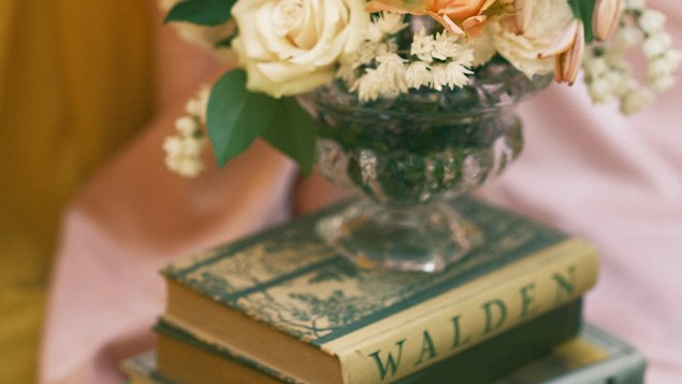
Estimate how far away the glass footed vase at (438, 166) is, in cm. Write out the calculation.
Opposite edges: (300, 100), (525, 98)
Actual size ~ 15.9 cm
Apparent size = sqrt((525 - 300)**2 + (100 - 98)**2) = 225 px
Focal length ~ 1430 px
Distance from the camera = focal length * actual size / apparent size = 1430 * 15.9 / 225 = 101.1 cm
